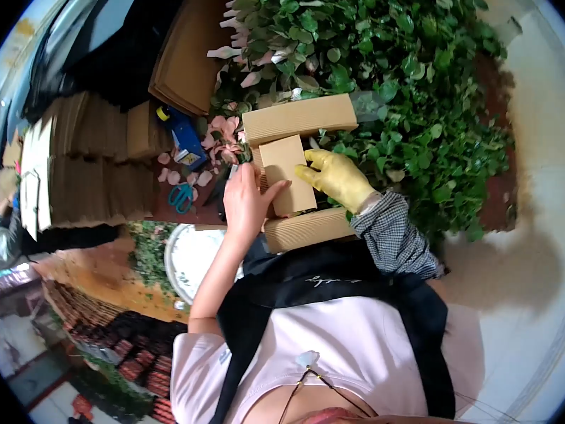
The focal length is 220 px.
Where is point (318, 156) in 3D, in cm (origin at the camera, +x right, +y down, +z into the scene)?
(6.1, -9.2, 35.3)

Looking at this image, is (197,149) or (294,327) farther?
(197,149)

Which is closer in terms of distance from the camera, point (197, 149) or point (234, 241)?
point (234, 241)

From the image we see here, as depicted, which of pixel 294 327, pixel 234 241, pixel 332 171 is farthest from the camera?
pixel 234 241

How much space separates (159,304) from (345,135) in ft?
6.217

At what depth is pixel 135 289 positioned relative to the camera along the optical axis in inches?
60.79

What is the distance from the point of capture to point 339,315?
0.230 meters

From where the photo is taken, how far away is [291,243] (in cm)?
40.6

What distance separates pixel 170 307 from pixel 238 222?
1651 millimetres

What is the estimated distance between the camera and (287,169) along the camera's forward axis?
395 millimetres

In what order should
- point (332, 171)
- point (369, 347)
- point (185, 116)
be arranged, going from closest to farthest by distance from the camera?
point (369, 347) → point (332, 171) → point (185, 116)

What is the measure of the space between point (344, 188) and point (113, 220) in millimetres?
533

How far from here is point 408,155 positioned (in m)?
0.413

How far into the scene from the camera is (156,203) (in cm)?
59.4

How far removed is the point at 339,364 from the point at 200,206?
1.756ft

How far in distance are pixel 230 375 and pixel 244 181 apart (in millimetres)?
287

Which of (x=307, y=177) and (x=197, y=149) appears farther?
(x=197, y=149)

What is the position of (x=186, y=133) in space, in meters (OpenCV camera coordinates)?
(-0.276, -0.221, 0.548)

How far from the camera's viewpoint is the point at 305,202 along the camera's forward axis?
0.398 m

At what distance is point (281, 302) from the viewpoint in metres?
0.271

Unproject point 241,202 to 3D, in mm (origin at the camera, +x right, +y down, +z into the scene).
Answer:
(-68, -16, 358)

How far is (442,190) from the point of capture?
1.408 feet

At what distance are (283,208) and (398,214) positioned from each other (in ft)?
0.680
